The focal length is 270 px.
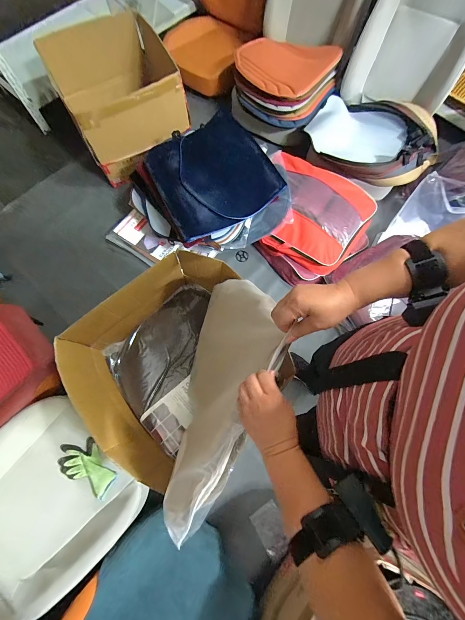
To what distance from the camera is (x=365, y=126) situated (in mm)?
1404

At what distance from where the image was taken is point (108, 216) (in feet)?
4.746

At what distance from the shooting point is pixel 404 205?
132.6cm

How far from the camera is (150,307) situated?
3.228 feet

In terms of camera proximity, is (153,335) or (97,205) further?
(97,205)

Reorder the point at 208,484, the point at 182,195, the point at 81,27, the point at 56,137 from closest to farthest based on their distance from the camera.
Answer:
1. the point at 208,484
2. the point at 182,195
3. the point at 81,27
4. the point at 56,137

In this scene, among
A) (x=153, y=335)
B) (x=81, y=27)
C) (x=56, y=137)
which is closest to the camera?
(x=153, y=335)

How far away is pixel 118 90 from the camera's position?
1.601 meters

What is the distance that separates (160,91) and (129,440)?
4.831 ft

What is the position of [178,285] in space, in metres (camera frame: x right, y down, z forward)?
(-0.215, -0.098, 1.056)

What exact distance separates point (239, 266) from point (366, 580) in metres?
1.186

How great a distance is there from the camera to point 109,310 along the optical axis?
85.0cm

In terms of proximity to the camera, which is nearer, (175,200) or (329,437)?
(329,437)

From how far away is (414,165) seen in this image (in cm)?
125.1

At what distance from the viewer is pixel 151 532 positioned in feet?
2.956

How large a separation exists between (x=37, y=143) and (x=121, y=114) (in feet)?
2.223

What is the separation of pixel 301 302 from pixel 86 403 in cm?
68.1

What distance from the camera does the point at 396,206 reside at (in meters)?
1.411

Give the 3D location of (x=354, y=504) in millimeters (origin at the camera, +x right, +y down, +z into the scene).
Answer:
(136, 216, 297)

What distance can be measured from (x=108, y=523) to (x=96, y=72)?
215.3cm

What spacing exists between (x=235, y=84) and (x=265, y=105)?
0.193 m

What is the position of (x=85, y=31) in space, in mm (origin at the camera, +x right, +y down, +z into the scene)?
(-743, -1408, 1351)
